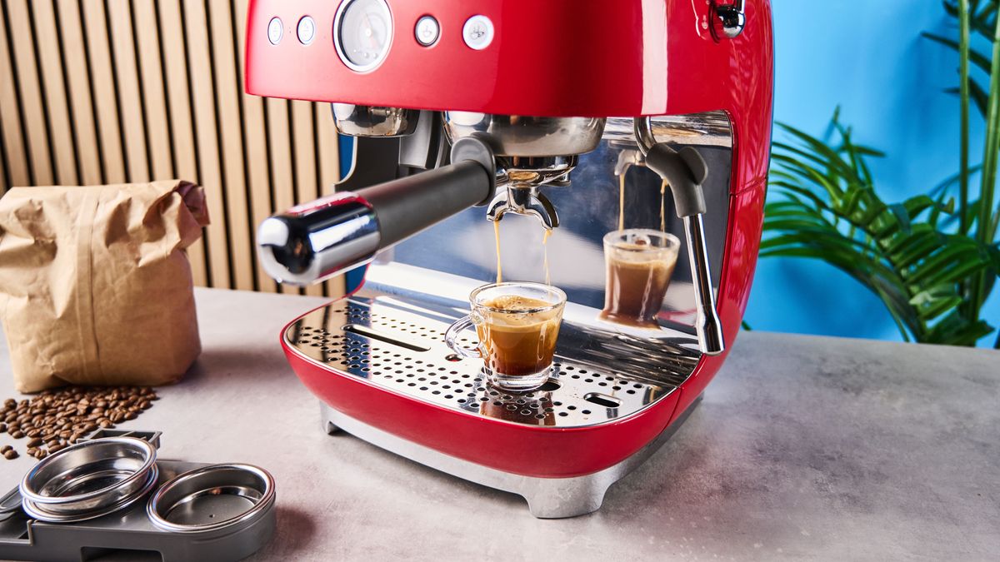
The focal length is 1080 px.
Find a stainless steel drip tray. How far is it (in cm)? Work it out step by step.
Location: (461, 385)
Edges: (284, 334), (677, 385)
Apparent size = √((677 − 284)² + (385 − 334)²) = 396 px
True size ≈ 25.0 cm
Depth = focal length × true size / apparent size = 1080 × 25.0 / 396 = 68.2 cm
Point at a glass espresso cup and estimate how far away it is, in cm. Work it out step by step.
Location: (512, 332)
Edges: (498, 386), (526, 282)
Apparent size = √((526 − 498)² + (386 − 282)²) = 108 px
True size ≈ 6.5 cm
Depth = focal length × true size / apparent size = 1080 × 6.5 / 108 = 65.0 cm
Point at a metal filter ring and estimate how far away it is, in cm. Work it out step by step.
Location: (89, 475)
Edges: (21, 495), (155, 456)
Apparent size = √((155 − 21)² + (495 − 456)²) = 140 px
True size ≈ 8.1 cm
Depth = focal length × true size / apparent size = 1080 × 8.1 / 140 = 62.5 cm
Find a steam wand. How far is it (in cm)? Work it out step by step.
Location: (691, 213)
Edges: (647, 117), (719, 351)
Apparent size = √((719 − 647)² + (351 − 117)²) = 245 px
True size ≈ 13.4 cm
Depth = focal length × true size / apparent size = 1080 × 13.4 / 245 = 59.1 cm
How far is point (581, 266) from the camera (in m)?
0.74
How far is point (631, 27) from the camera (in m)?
0.51
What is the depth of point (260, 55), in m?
0.60
